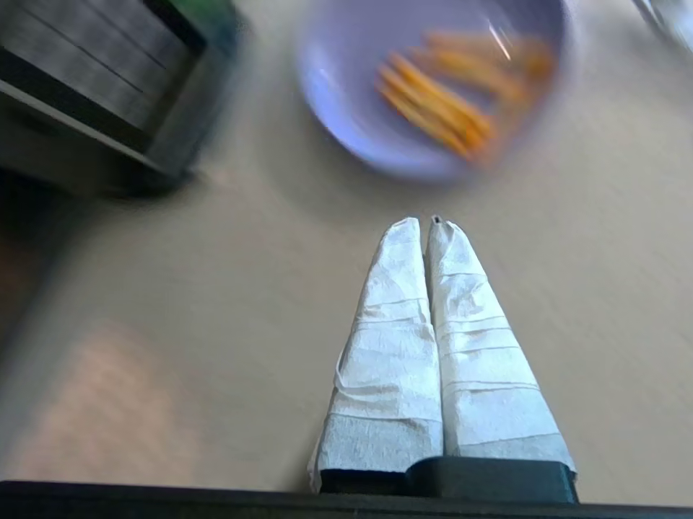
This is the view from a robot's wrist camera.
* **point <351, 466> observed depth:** 7 centimeters
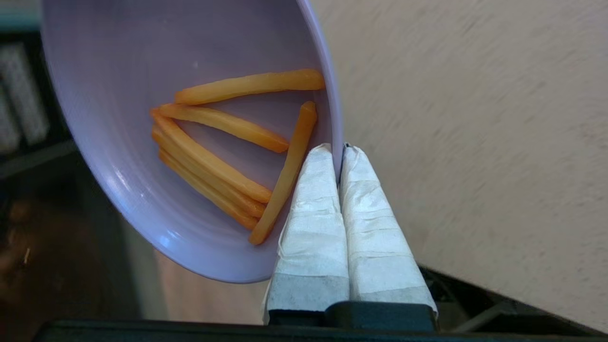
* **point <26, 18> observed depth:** 23 centimeters
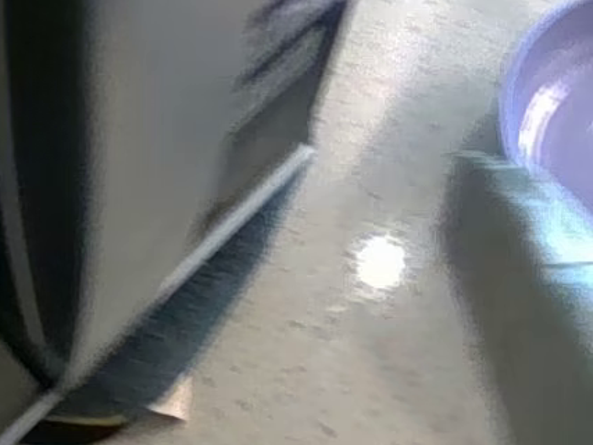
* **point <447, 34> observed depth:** 40 centimeters
